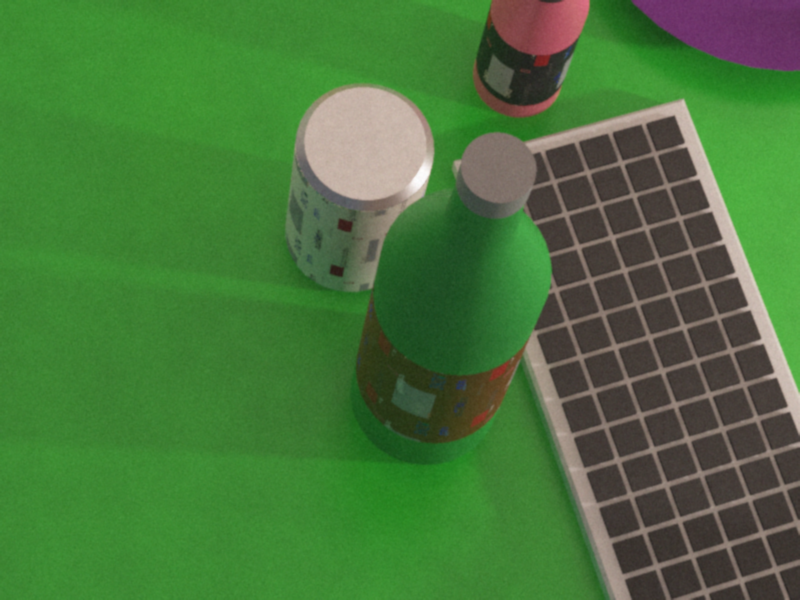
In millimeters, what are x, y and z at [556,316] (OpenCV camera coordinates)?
(80, 8, 1236)

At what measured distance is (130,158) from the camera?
1263 millimetres

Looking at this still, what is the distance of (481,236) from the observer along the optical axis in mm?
982

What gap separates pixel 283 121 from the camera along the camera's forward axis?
1.28 m

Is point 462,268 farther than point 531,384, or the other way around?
point 531,384

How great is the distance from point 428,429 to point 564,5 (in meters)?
0.22

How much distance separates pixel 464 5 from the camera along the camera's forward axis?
1.31m

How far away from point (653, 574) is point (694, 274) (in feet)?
0.53

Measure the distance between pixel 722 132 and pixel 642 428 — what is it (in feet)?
0.59

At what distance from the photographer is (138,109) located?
50.09 inches

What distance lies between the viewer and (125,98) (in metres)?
1.27

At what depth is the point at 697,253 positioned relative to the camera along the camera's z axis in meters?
1.25

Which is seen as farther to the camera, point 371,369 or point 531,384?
point 531,384

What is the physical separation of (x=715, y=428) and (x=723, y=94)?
7.64 inches

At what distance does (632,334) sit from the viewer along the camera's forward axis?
123.6 cm

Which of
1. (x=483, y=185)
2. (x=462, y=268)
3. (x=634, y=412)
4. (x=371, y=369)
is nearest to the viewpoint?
(x=483, y=185)

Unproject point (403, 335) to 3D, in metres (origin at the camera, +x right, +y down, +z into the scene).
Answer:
(0.002, 0.016, 1.061)
